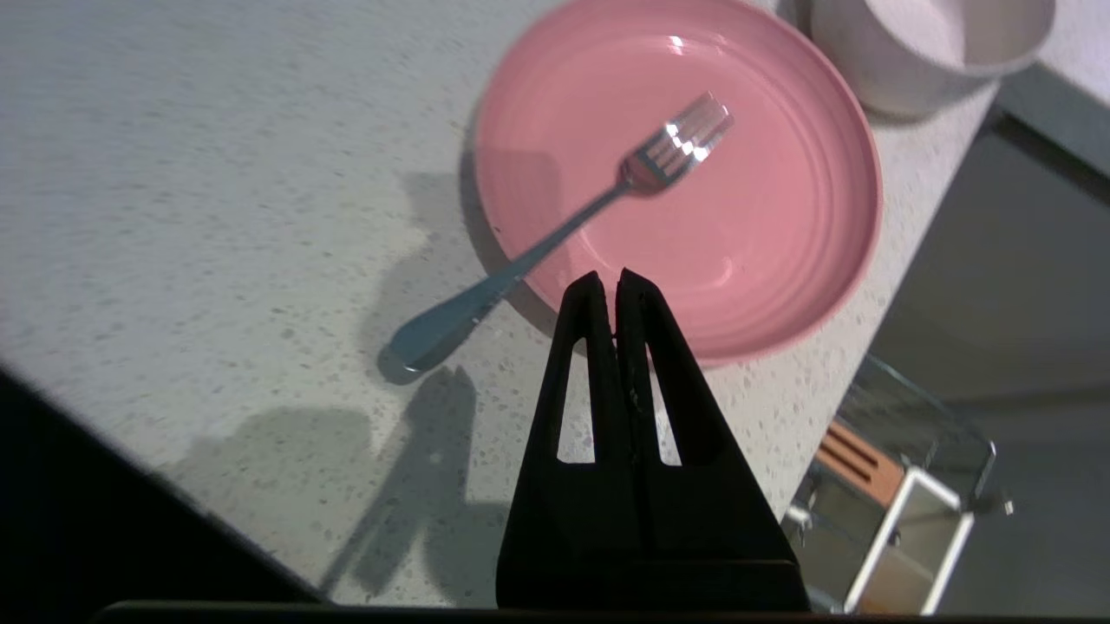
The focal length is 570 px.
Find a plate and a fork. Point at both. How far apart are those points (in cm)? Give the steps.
Plate: pixel (698, 178), depth ≈ 27.6 cm
Fork: pixel (556, 243), depth ≈ 25.0 cm
Difference across the image ≈ 7.8 cm
Depth difference = 27.6 - 25.0 = 2.6 cm
Distance = √(difference across the image² + depth difference²) = √(7.8² + 2.6²) = 8.2 cm
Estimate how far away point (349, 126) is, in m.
0.276
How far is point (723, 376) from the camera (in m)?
0.271
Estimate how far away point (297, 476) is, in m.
0.238
